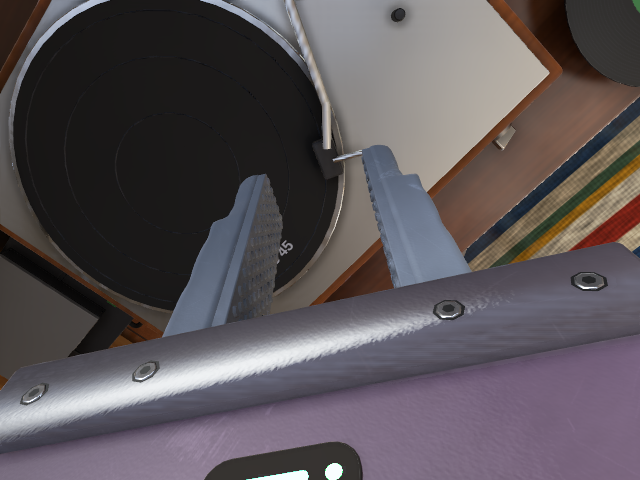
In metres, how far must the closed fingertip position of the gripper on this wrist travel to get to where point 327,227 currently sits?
0.189

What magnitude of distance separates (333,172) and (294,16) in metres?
0.110

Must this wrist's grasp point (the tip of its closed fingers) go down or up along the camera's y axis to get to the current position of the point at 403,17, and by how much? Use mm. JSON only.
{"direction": "up", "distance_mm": 132}

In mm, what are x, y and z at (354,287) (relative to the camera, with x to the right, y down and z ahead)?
(38, 53, 492)

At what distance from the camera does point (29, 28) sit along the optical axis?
33.3 centimetres

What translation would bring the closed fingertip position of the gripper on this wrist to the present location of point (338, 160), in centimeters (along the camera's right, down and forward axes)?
(1.4, -3.8, 14.6)

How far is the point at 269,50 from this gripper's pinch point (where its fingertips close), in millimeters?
180

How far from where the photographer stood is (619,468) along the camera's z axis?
0.139 feet

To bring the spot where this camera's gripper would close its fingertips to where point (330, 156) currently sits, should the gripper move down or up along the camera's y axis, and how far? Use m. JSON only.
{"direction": "up", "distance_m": 0.041}

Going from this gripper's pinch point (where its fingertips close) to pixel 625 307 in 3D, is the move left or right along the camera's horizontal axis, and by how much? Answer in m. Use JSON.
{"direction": "right", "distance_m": 0.041}

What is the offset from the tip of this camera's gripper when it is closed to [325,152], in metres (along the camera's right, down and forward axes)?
(0.004, -0.044, 0.148)

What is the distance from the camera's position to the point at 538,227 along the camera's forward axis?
4.230ft

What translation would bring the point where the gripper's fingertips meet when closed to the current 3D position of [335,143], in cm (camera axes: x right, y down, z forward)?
(1.2, -5.3, 16.0)

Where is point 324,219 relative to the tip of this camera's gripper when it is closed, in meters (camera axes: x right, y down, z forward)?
(0.004, 0.005, 0.186)

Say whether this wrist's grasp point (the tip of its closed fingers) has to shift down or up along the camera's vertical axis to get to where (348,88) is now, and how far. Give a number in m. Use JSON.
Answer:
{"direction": "up", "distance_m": 0.095}

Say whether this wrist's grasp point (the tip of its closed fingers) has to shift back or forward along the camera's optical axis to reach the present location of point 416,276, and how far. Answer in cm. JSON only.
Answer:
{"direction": "back", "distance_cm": 9.0}

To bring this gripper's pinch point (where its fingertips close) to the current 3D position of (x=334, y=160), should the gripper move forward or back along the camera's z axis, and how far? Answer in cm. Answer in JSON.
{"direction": "forward", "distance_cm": 14.7}

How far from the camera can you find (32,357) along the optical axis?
0.863 m
